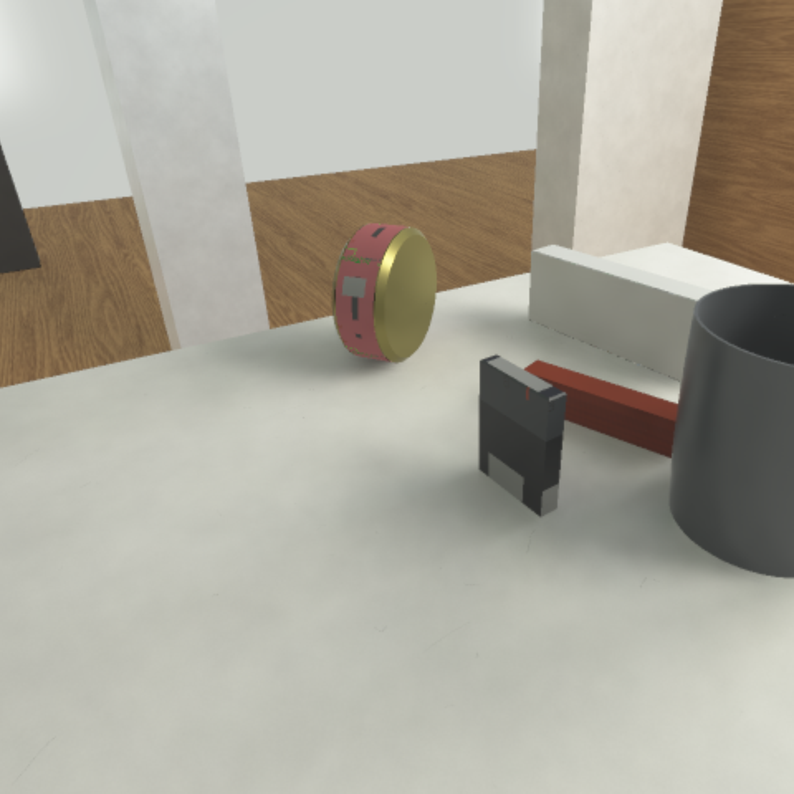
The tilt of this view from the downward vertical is 60 degrees.
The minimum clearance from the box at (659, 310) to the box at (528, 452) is 14.3cm.
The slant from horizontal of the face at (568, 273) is 90 degrees.
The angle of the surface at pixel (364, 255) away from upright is 52 degrees.
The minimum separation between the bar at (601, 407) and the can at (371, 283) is 8.2cm.
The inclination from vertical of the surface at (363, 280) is 31 degrees.
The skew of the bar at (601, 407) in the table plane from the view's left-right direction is 42 degrees.
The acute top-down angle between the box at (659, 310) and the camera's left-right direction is 54 degrees.
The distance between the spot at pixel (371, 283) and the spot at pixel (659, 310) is 17.2cm.
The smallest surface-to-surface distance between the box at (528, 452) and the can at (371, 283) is 10.3cm.
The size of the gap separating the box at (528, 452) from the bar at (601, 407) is 5.7cm.
